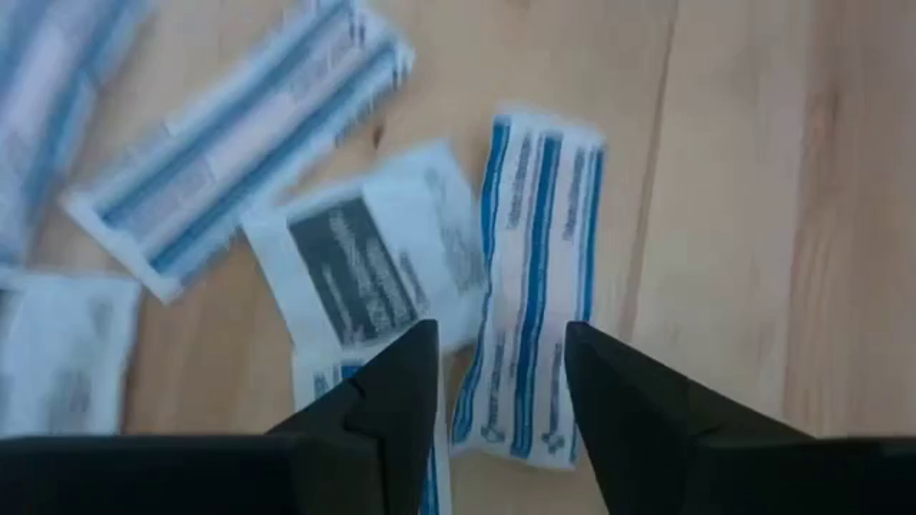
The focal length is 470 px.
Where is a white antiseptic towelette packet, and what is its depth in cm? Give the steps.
Pixel: (234, 149)
Edge pixels: (206, 94), (290, 184)
Size in the image = sqrt((290 - 206)^2 + (184 - 94)^2) = 123 px
Actual size: about 3.2 cm
Distance from the camera = focal length * actual size / size in the image = 470 * 3.2 / 123 = 12.2 cm
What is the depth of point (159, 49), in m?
0.12
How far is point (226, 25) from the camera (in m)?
0.12
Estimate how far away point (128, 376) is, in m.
0.11
